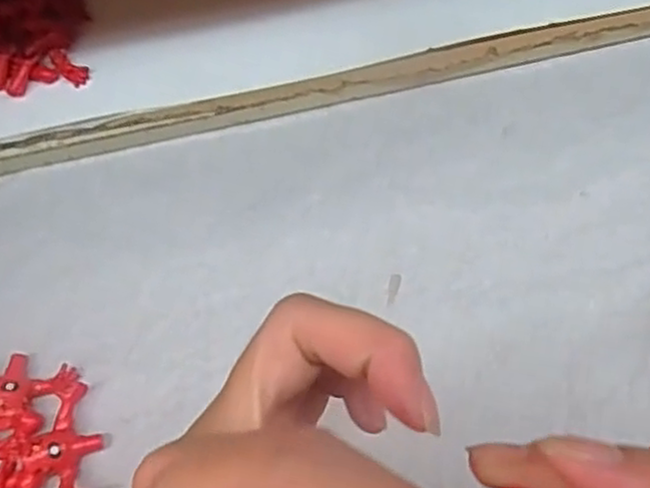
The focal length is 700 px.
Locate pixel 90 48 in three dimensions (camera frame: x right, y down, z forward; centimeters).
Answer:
(-11.1, -9.4, 35.3)

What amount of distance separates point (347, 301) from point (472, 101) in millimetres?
118

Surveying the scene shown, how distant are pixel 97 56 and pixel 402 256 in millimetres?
176

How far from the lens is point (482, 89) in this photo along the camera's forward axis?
1.121 ft

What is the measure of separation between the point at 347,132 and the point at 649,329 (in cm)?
16.7

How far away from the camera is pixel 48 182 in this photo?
0.35 m

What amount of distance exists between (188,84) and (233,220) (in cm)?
6.9

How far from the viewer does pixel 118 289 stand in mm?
329

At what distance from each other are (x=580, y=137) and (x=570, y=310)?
0.09 metres

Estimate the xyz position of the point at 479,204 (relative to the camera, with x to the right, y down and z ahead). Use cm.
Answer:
(7.3, -1.8, 32.2)

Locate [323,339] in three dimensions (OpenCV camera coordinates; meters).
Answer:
(0.000, 0.022, 0.162)

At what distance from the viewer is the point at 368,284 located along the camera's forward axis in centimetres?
31.4

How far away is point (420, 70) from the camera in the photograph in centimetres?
33.4

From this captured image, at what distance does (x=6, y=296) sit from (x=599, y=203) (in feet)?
0.90

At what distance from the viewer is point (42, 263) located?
336 millimetres

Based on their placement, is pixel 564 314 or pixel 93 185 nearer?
pixel 564 314

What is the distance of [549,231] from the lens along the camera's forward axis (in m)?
0.31

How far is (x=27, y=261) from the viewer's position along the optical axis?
33.7 cm

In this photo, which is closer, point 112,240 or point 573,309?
point 573,309

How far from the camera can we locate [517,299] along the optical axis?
0.997 feet
